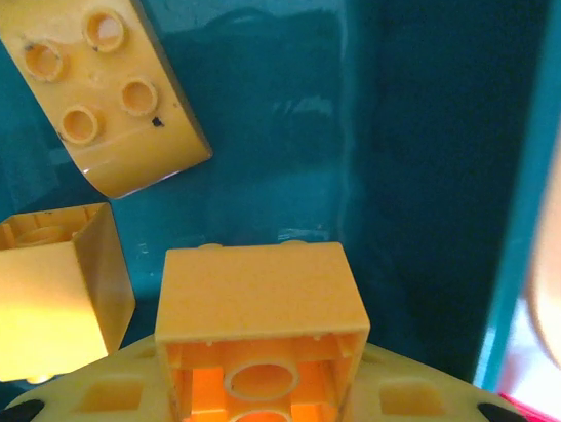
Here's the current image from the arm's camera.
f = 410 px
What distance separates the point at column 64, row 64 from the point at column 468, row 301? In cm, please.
10.2 cm
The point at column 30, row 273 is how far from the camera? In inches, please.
3.7 in
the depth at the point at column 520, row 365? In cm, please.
16.9 cm
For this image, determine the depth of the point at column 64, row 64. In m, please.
0.091 m
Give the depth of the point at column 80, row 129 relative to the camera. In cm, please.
9.7 cm
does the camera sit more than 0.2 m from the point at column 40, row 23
no
